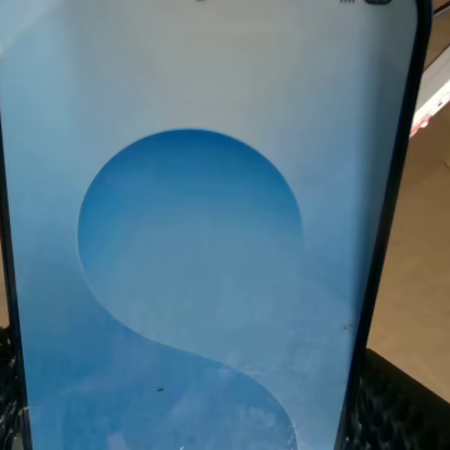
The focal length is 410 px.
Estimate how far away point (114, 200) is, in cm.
7.6
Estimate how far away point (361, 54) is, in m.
0.067
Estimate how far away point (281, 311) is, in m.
0.082
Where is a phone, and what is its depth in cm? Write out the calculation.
Pixel: (201, 118)
Endpoints: (1, 225), (389, 225)
Span in the image = 389 - 1 = 388 px
Physical span: about 7.4 cm
Distance = focal length * physical span / span in the image = 410 * 7.4 / 388 = 7.8 cm
